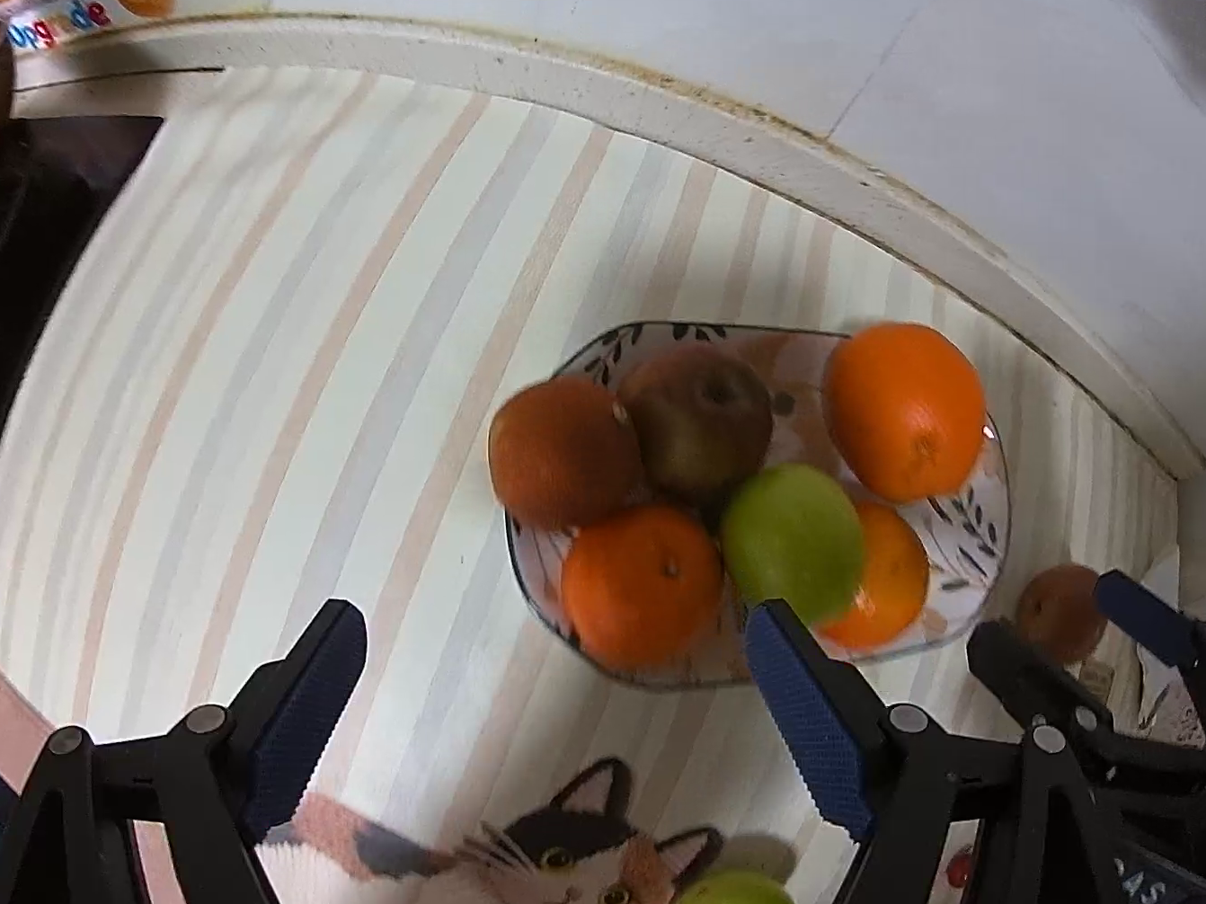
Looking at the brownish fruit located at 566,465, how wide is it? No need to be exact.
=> 50 millimeters
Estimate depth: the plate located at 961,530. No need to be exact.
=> 243 millimeters
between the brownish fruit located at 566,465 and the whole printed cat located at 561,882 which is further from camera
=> the whole printed cat
